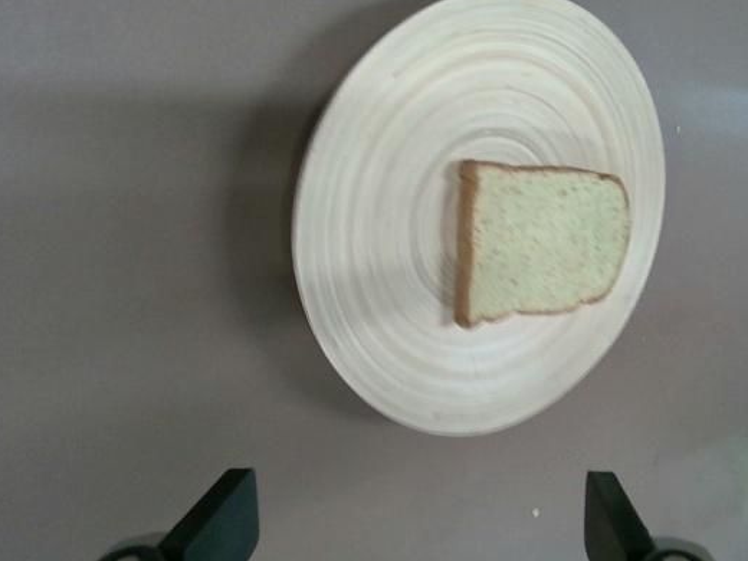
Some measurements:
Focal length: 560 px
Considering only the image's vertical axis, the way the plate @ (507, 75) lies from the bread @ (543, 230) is up.
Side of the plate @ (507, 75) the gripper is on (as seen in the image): left
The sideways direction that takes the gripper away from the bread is left.
